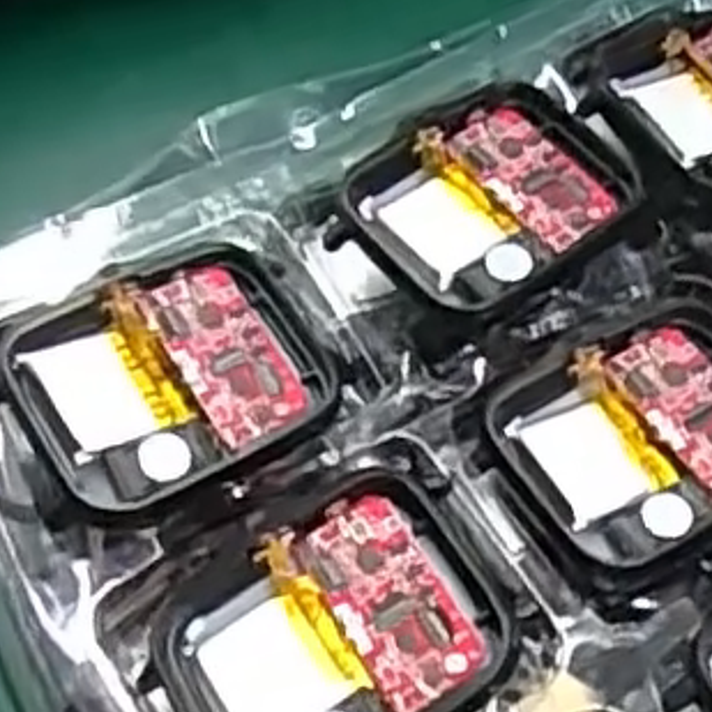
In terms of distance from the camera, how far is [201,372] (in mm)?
205

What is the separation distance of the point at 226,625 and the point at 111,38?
0.203 meters

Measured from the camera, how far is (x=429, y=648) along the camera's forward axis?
179mm

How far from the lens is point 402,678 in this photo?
0.179m

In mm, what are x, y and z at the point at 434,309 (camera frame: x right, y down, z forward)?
(12, -7, 208)

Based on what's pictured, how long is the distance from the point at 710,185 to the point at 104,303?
3.93 inches

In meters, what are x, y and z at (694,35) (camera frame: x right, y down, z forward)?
(0.061, -0.058, 0.241)

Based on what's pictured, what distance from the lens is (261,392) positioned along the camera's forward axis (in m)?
0.205

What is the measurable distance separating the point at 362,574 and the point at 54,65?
0.207 metres

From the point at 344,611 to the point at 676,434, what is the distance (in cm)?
5.6

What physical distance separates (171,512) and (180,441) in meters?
0.011

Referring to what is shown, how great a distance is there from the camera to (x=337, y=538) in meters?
0.189

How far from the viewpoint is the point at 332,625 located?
0.604ft

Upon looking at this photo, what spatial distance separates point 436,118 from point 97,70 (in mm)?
152

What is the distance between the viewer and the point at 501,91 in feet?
0.749

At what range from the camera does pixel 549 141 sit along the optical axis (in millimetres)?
225

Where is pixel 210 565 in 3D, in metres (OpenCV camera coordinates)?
(-0.020, 0.029, 0.191)

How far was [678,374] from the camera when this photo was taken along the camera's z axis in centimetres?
20.6
